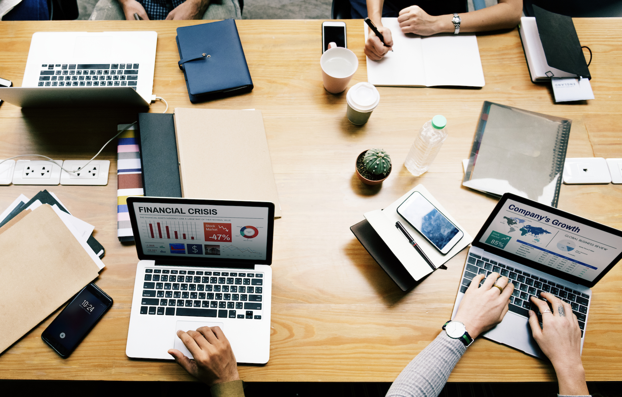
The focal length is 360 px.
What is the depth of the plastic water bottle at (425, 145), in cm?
103.2
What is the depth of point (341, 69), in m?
1.16
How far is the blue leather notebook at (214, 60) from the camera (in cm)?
115.8
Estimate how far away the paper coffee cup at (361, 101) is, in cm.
107.4
